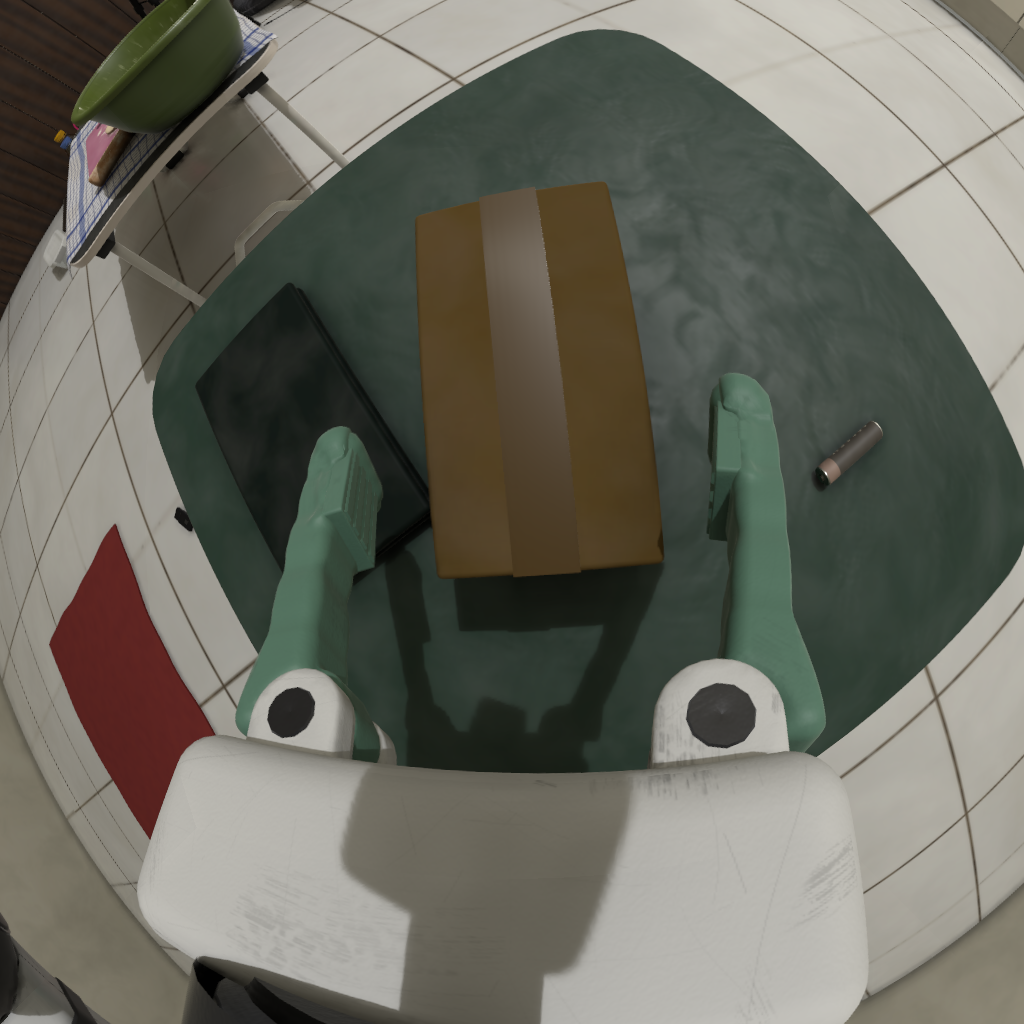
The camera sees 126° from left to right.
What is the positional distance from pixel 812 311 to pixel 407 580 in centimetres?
25.6

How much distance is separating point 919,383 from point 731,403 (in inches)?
7.41

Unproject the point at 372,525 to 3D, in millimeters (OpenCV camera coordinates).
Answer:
(-39, 4, 128)

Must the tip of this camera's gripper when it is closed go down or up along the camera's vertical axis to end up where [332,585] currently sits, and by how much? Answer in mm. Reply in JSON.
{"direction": "down", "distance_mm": 39}

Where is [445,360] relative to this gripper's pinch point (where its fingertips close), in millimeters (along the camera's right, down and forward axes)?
(-27, -26, 8)

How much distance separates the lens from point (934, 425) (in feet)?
0.583

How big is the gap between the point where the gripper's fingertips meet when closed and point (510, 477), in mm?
14

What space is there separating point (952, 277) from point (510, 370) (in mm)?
749

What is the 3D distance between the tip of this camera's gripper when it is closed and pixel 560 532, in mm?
29

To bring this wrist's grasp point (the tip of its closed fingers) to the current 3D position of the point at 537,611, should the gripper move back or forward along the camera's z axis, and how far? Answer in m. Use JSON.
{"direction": "forward", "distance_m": 0.090}

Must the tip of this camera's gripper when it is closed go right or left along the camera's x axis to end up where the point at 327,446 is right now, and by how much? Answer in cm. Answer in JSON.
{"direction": "left", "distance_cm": 5.9}

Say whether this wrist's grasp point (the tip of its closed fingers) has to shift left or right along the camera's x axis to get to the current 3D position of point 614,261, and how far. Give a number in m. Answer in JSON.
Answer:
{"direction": "right", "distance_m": 0.026}

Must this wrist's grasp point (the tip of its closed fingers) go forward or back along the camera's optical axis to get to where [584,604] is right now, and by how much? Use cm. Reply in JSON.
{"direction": "forward", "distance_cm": 8.5}

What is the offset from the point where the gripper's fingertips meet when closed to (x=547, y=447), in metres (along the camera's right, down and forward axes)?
(0.004, 0.003, 0.002)

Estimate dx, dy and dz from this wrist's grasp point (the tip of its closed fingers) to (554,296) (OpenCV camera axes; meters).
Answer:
(0.007, -0.045, 0.001)

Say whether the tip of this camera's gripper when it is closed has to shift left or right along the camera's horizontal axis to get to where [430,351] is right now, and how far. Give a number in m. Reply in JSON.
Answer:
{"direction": "left", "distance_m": 0.032}

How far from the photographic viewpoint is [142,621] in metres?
0.670

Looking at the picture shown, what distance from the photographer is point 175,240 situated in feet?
2.159

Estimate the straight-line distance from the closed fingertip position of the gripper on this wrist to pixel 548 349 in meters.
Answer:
0.028

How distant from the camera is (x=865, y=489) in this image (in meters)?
0.189
